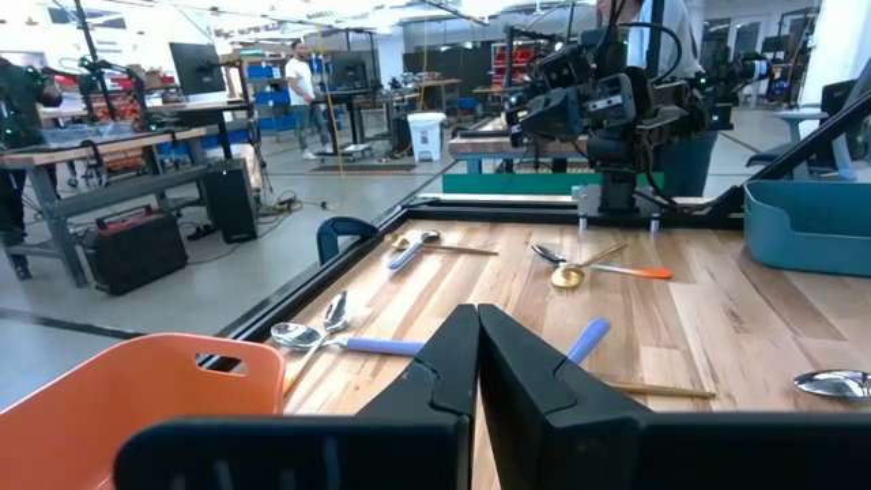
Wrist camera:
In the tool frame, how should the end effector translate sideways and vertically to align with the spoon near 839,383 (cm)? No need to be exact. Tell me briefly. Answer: Move 30 cm right and 16 cm down.
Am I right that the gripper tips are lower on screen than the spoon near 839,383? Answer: No.
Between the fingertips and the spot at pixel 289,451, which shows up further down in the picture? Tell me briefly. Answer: In the picture, the spot at pixel 289,451 appears further down.
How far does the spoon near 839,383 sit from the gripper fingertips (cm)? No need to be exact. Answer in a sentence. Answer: Measured from the fingertips, the spoon near 839,383 is 38 cm away.
